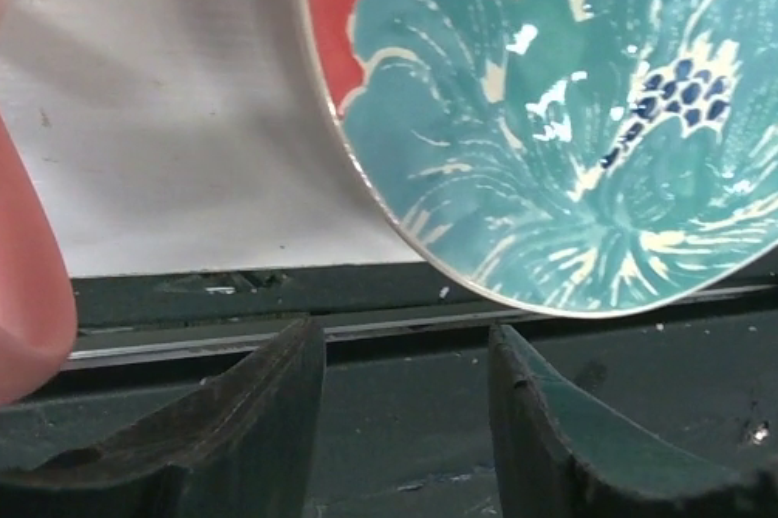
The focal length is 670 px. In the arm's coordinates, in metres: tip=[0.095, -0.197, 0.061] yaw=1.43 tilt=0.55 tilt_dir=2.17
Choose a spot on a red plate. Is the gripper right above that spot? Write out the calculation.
Red plate: pixel (642, 81)
Going straight down, the gripper lands at: (334, 229)
Offset right in the image ≈ 0.091 m
Offset up in the image ≈ 0.037 m
Image right, in the arm's axes = (cos(yaw), sin(yaw)) = (cos(1.43), sin(1.43)) = (0.140, 0.990)
Image up, in the arm's axes = (-sin(yaw), cos(yaw)) = (-0.990, 0.140)
Move = offset right * image right + offset up * image up = 0.091 * (0.140, 0.990) + 0.037 * (-0.990, 0.140) = (-0.024, 0.095) m
Target = tip + move = (0.095, -0.197) + (-0.024, 0.095) = (0.071, -0.102) m
Distance to move = sqrt((-0.024)^2 + 0.095^2) = 0.098 m
Lined up (within 0.02 m)? 0.098 >= 0.02, so no
